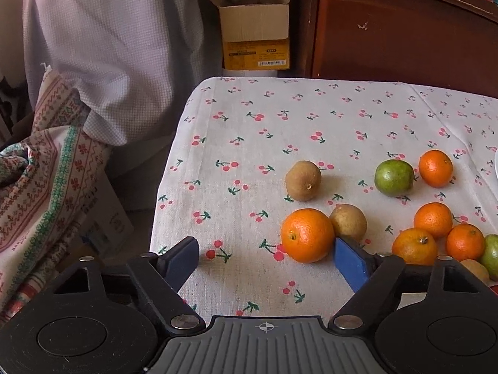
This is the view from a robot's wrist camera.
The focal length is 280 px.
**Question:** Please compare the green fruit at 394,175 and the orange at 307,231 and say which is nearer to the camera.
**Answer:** orange

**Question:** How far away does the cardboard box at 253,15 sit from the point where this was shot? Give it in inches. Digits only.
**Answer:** 17.2

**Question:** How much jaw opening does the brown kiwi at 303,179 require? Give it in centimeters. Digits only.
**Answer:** 2.4

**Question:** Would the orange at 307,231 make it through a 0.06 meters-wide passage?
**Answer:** Yes.

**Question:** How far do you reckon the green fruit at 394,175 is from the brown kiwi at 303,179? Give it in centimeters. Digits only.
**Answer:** 7.0

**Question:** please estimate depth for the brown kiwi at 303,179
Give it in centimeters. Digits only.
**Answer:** 19.0

